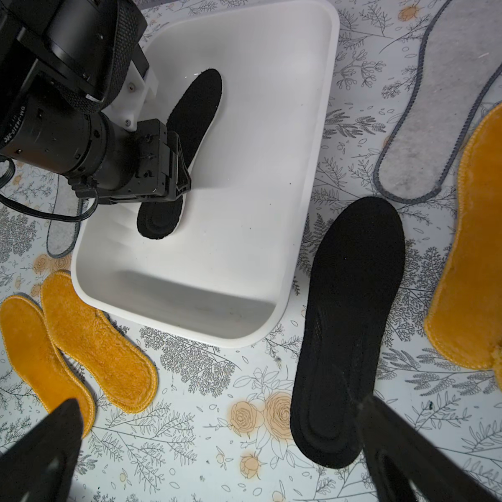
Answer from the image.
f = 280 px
Check whether the grey felt insole at column 472, row 39 lies right of the TCP.
yep

Compared with the jaws, is the black insole at column 357, row 267 on the left or the right?
right

Estimate how far from the lens the grey felt insole at column 472, row 39 is. Round it.
30 cm

Distance the end effector must still advance to come level with the black insole at column 357, row 267? Round it.
18 cm

